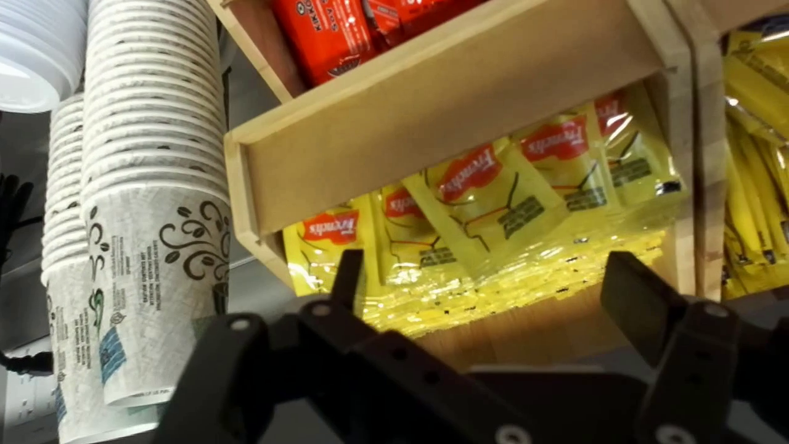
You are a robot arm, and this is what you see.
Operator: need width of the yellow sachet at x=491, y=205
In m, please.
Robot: 0.042 m
